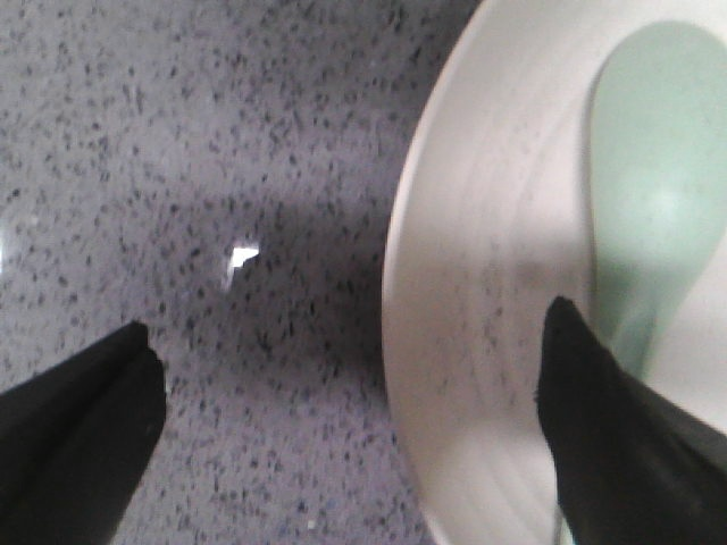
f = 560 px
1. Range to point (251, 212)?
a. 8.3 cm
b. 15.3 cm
b. 15.3 cm
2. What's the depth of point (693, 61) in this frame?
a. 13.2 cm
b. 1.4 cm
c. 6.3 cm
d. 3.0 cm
a. 13.2 cm
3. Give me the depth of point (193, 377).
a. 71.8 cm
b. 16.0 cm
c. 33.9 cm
b. 16.0 cm
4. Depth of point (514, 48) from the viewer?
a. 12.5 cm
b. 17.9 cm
a. 12.5 cm
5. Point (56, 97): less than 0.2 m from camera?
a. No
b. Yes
b. Yes
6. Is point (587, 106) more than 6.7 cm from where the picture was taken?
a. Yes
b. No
a. Yes
